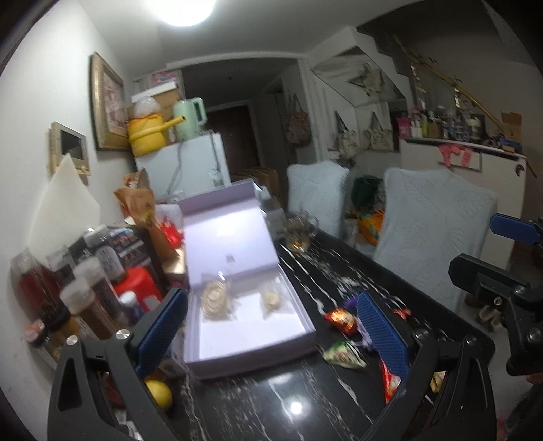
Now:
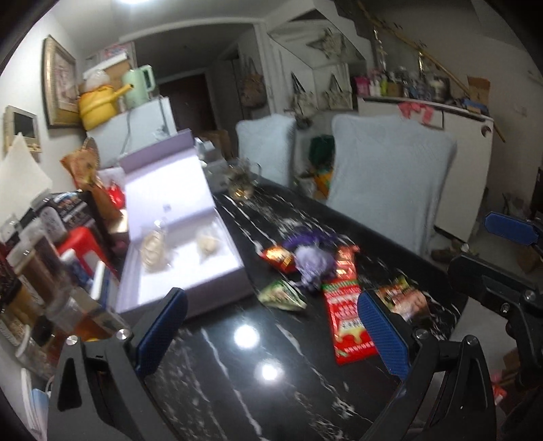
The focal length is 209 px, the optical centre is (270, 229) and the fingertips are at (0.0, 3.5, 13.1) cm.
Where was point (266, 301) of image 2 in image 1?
[331, 360]
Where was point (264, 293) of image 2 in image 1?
[329, 352]
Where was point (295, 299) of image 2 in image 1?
[356, 359]
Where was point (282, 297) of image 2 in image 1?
[345, 357]
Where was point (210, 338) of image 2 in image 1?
[277, 389]
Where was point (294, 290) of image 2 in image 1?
[355, 351]
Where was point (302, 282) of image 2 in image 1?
[362, 343]
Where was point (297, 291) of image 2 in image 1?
[358, 351]
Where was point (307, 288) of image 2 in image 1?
[366, 349]
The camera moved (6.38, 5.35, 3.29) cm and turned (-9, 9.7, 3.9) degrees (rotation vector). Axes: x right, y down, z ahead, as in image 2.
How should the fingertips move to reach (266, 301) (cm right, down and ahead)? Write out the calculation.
In image 1: (331, 360)
Lens distortion: too large to triangulate
Depth ≈ 28.7 cm
Right of the camera ≈ -0.5 cm
Down from the camera ≈ 10.3 cm
Offset = (right, down, depth) − fingertips = (-0.5, 10.3, 28.7) − (0.0, 3.5, 13.1) = (-0.5, 6.8, 15.6) cm
If I closed now, would that point be between the fingertips? no
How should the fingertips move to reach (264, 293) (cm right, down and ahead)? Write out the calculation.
In image 1: (329, 352)
Lens distortion: too large to triangulate
Depth ≈ 29.4 cm
Right of the camera ≈ -0.9 cm
Down from the camera ≈ 9.3 cm
Offset = (right, down, depth) − fingertips = (-0.9, 9.3, 29.4) − (0.0, 3.5, 13.1) = (-0.9, 5.8, 16.3) cm
If I closed now, would that point be between the fingertips? no
